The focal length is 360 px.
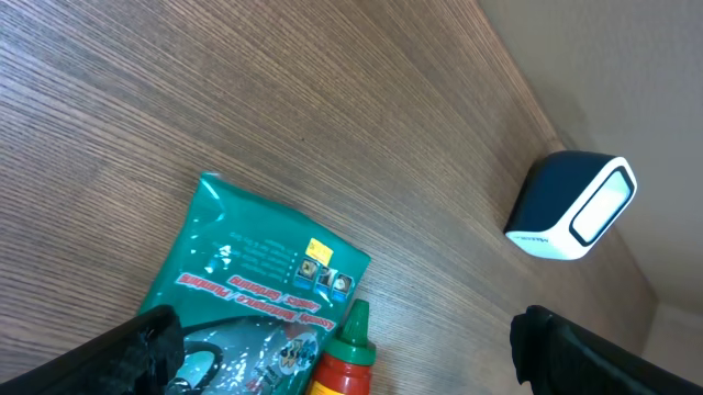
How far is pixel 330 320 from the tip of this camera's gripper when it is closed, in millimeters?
175

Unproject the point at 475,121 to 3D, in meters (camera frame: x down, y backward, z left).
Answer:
(-0.076, -0.350, -0.120)

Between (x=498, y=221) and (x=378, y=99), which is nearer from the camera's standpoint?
(x=378, y=99)

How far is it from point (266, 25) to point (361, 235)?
0.166 m

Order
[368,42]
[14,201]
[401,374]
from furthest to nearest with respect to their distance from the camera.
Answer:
[401,374] → [368,42] → [14,201]

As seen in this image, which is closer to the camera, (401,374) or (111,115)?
(111,115)

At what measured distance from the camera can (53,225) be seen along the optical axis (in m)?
0.175

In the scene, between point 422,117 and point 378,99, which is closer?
point 378,99

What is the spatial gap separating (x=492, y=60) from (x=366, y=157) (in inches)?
7.11

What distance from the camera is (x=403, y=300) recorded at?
12.93 inches

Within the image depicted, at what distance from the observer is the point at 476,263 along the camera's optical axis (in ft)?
1.269

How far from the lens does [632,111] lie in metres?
0.365

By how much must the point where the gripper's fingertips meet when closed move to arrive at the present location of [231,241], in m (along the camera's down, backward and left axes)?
(-0.008, -0.118, 0.072)

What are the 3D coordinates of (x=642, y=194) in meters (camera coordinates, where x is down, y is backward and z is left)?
(-0.005, -0.492, -0.403)

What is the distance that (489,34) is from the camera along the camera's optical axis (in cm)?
34.4

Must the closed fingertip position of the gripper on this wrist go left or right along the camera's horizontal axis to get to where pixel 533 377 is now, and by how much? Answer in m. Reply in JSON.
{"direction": "right", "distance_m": 0.047}

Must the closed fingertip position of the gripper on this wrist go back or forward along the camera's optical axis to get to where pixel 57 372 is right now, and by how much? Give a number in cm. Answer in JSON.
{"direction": "back", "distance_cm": 3.6}

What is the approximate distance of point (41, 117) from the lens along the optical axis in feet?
0.548

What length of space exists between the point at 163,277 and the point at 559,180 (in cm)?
38.0

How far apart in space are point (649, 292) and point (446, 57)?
2.707ft

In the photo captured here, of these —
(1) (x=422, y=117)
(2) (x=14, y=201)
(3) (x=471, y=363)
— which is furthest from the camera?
(3) (x=471, y=363)

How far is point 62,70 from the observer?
0.169 metres

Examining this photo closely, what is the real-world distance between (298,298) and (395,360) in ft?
0.492

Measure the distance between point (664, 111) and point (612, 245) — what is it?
34.8 cm

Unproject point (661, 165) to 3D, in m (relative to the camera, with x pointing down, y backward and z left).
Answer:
(-0.039, -0.419, -0.367)

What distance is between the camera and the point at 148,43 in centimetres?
18.7

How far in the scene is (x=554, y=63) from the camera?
35.5cm
